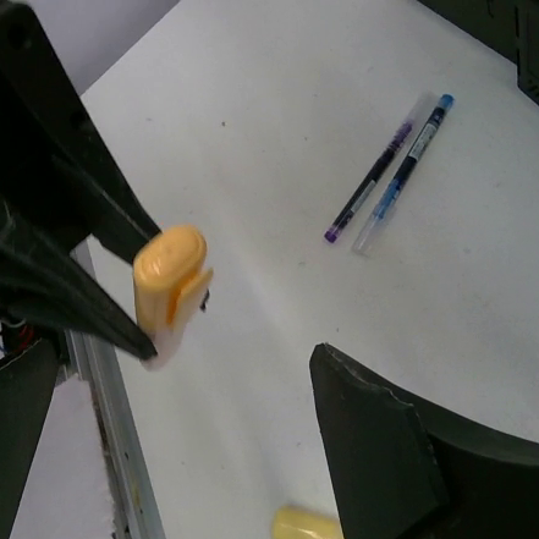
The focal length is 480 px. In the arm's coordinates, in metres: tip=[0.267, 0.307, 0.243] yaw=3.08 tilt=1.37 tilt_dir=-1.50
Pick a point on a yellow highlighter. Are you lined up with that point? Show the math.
Yellow highlighter: pixel (171, 280)
Going straight down, the gripper lands at: (373, 448)
Gap right in the picture ~ 0.008 m (as if seen from straight overhead; perspective puts the point's pixel left of the landing spot)
Gap up in the picture ~ 0.016 m
Picture right, in the arm's axes = (cos(yaw), sin(yaw)) = (cos(3.08), sin(3.08)) = (-0.998, 0.062)
Picture up, in the arm's axes = (-sin(yaw), cos(yaw)) = (-0.062, -0.998)
Move = gap right * picture right + gap up * picture up = 0.008 * (-0.998, 0.062) + 0.016 * (-0.062, -0.998) = (-0.009, -0.015) m
New position = tip + move = (0.267, 0.307) + (-0.009, -0.015) = (0.258, 0.292) m
Length of the move = sqrt((-0.009)**2 + (-0.015)**2) = 0.017 m
Lined up (within 0.02 m)? 0.017 < 0.02, so yes
